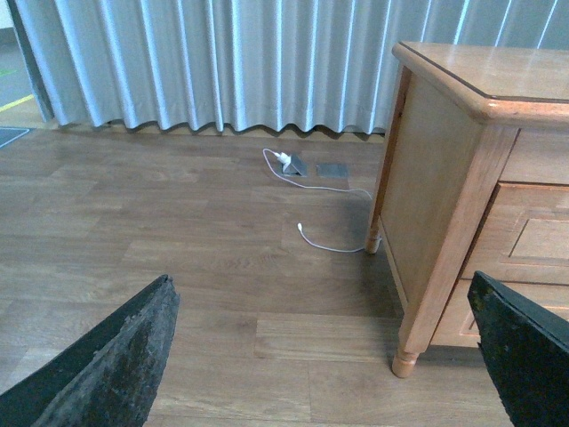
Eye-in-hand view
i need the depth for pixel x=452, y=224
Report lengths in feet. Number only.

1.5

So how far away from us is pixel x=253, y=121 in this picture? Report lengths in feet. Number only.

5.6

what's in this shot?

A wooden desk with drawers stands on a wood-look floor with white cables lying on it, a pale curtain behind and dark gripper fingers at the lower edges.

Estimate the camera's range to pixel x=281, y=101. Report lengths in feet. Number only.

5.3

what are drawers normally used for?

They're for storing things out of sight.

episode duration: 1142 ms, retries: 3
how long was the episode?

1142 ms

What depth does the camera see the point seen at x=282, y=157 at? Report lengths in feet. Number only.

4.7

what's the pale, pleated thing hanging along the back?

a curtain

